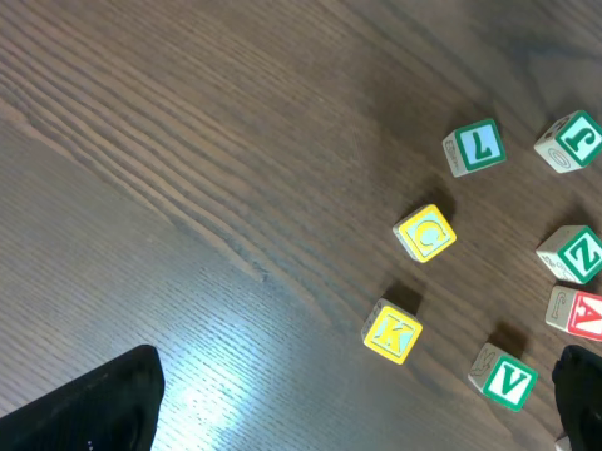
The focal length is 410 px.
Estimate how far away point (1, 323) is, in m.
0.285
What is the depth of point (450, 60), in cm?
30.3
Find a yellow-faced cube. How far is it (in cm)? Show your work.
Position in the image: (423, 231)
Opposite edges: (405, 247), (444, 219)
Apparent size = √((444 − 405)² + (247 − 219)²) = 48 px
Actual size ≈ 3.2 cm
Depth = focal length × actual size / apparent size = 410 × 3.2 / 48 = 27.3 cm
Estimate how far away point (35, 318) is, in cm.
28.6
